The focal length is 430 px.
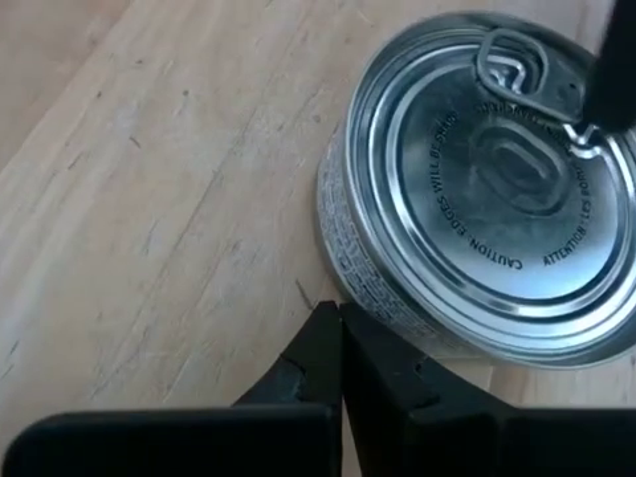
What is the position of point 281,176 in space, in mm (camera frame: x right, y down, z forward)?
(-11, -18, 125)

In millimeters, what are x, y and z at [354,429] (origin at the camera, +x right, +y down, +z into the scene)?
(8, 41, 91)

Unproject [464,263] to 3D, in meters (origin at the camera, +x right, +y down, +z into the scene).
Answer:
(0.032, 0.005, 0.096)

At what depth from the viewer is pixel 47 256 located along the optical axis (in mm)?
103

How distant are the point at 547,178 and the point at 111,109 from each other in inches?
4.59

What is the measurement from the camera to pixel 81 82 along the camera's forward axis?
0.117 metres

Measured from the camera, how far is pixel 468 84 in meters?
0.110

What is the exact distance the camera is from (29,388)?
95 mm

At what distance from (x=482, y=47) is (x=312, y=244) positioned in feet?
0.223

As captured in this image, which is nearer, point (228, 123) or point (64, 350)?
point (64, 350)

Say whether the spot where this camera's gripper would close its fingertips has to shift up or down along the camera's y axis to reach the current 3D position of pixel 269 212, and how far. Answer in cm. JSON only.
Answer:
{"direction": "up", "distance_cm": 2.8}

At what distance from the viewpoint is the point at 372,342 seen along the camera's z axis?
0.082 meters

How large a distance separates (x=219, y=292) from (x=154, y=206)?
29 millimetres

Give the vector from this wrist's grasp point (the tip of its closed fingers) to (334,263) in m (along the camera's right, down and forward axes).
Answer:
(-0.001, -0.014, 0.003)

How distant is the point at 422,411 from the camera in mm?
58

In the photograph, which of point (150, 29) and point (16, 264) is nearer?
point (16, 264)

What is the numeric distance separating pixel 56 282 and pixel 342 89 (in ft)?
0.328

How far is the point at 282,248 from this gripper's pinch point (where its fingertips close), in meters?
0.025

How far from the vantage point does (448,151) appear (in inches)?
4.09

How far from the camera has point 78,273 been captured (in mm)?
104

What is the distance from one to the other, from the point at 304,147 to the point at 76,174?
63 mm

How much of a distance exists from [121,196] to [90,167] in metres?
0.011

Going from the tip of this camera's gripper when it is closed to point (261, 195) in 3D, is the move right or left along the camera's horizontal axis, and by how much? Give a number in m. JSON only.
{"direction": "left", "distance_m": 0.022}

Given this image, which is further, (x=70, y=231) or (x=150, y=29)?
(x=150, y=29)

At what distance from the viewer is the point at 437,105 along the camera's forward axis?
0.106 metres
